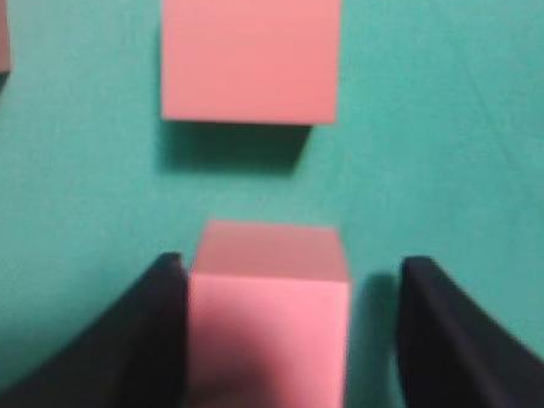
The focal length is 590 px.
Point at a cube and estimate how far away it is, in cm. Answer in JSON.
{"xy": [267, 284], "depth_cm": 10.3}
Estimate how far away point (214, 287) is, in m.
0.103
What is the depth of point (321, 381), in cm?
10.4
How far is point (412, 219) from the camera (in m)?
0.139
